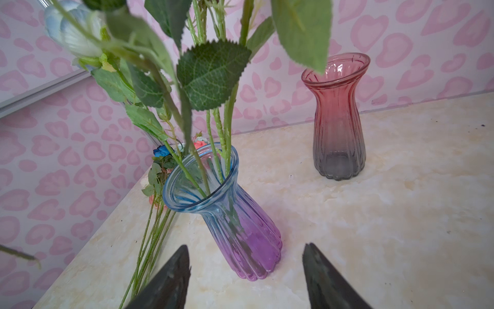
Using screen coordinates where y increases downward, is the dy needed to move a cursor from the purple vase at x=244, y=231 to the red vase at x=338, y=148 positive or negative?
negative

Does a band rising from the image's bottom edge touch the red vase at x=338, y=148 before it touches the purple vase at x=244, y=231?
no

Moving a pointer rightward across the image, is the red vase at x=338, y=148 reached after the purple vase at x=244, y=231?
yes

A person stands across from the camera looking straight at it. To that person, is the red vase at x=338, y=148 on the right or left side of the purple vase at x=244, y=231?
left

